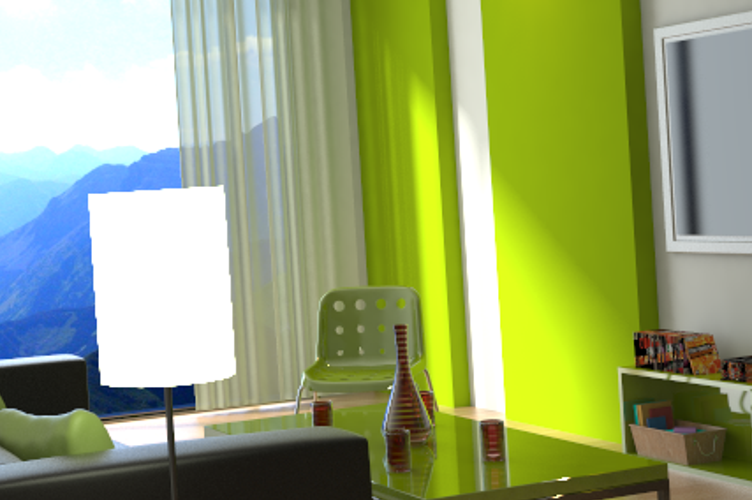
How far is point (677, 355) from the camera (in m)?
6.223
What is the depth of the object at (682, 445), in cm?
632.2
